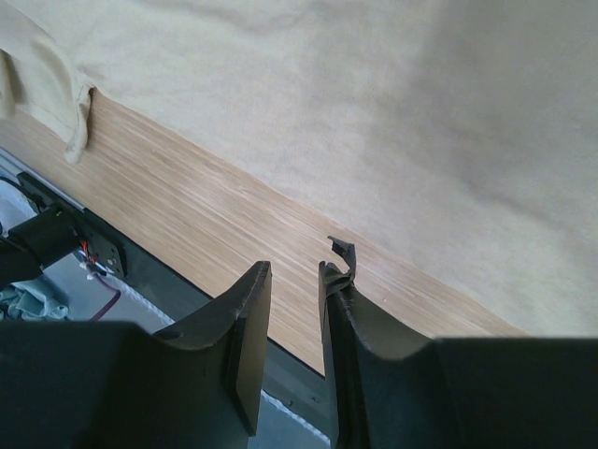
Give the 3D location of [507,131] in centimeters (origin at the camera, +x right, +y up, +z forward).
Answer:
(8.8, 3.9, 15.3)

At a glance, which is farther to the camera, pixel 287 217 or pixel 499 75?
pixel 287 217

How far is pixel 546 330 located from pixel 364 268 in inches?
4.20

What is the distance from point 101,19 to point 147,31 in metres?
0.044

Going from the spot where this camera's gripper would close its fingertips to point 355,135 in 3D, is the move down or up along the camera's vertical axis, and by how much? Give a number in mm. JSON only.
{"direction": "up", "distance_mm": 65}

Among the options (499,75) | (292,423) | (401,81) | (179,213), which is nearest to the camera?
(499,75)

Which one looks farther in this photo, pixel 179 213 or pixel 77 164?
pixel 77 164

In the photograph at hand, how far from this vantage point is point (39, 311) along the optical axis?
0.779 meters

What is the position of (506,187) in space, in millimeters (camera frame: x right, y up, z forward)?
(94, 17, 166)

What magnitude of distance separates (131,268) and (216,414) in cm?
45.2

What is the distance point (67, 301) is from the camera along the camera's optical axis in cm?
77.0

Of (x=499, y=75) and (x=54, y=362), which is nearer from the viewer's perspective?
(x=54, y=362)

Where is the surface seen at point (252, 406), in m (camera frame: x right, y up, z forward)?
(-0.013, -0.049, 0.098)

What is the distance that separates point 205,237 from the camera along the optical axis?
1.100 feet

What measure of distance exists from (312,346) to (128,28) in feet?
0.957

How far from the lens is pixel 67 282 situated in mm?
683

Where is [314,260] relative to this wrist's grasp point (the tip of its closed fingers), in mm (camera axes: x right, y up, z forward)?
(13, -9, 121)

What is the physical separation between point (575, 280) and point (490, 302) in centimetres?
4.4

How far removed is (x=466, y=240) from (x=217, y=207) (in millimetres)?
191

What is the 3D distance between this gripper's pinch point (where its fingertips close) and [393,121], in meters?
0.088

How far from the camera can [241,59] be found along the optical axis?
0.206 m

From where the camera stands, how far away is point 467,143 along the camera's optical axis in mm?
165

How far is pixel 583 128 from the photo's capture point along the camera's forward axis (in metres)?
0.139

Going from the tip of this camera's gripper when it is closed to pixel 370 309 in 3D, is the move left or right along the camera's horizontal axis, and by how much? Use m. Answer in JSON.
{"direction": "right", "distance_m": 0.021}

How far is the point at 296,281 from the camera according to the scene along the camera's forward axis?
0.297 metres

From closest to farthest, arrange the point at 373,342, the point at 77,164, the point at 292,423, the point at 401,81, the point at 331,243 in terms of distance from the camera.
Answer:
the point at 373,342 < the point at 401,81 < the point at 331,243 < the point at 77,164 < the point at 292,423

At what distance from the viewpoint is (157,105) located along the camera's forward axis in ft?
0.876
